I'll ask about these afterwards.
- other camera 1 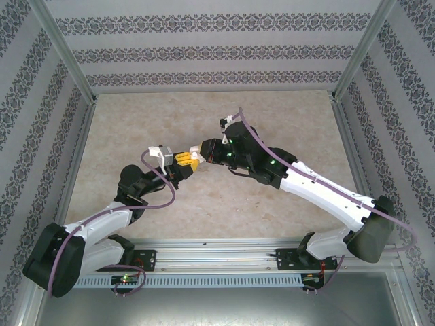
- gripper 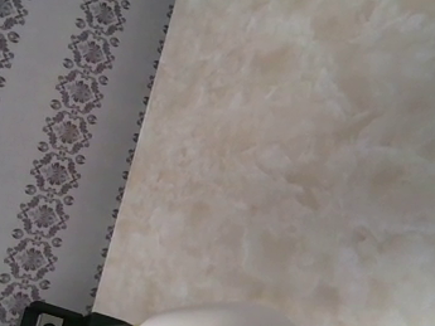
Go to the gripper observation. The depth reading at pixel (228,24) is 61.5 centimeters.
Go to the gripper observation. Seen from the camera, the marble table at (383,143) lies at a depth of 40.7 centimeters.
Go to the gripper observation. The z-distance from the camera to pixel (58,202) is 68.4 centimeters.
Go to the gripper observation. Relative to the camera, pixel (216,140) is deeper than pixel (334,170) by 13.1 centimeters.
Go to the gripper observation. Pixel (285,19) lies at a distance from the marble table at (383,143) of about 20.3 centimeters.
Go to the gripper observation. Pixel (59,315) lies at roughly 19.1 centimeters from the camera.
